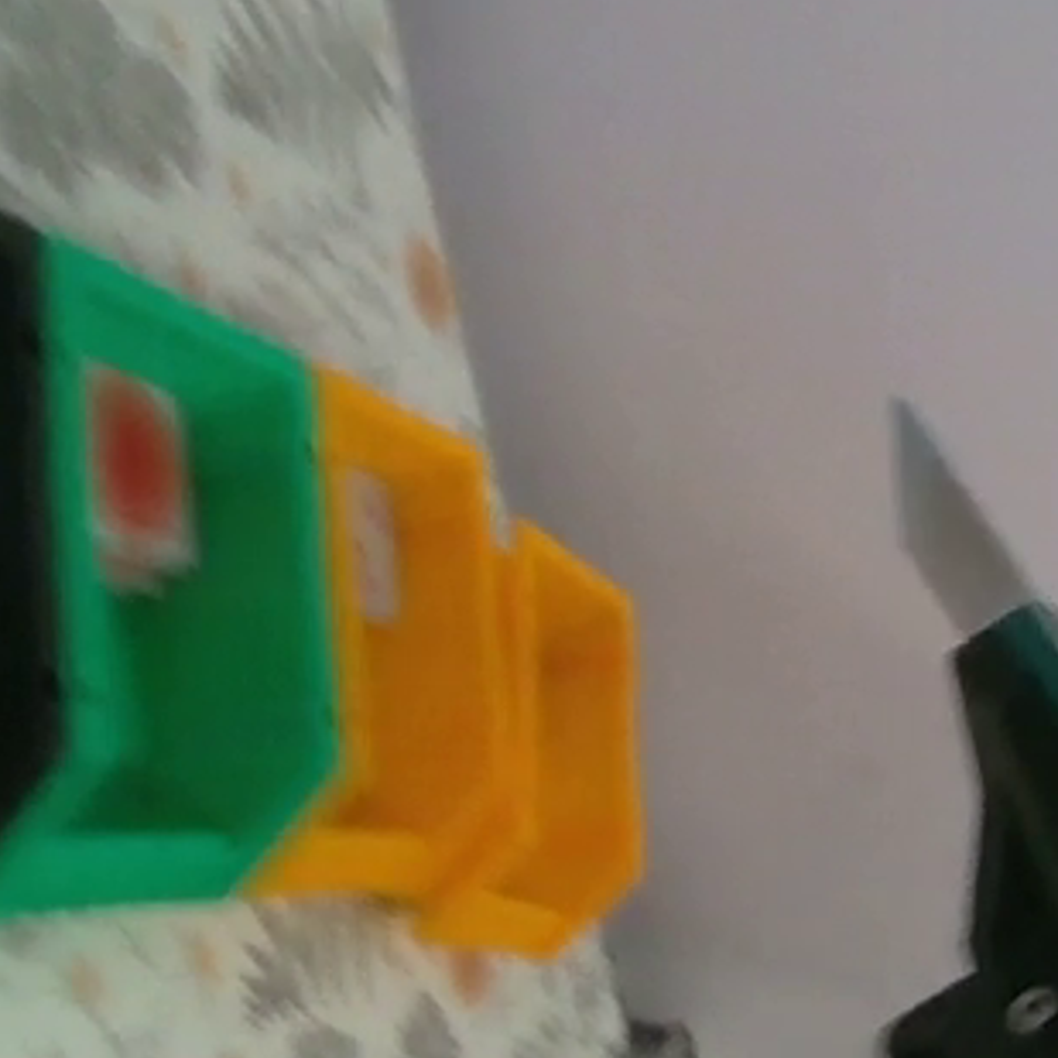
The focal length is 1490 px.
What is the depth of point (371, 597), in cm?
59.2
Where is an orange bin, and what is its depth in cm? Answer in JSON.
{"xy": [570, 710], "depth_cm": 72.8}
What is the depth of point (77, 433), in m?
0.389
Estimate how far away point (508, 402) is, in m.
0.859
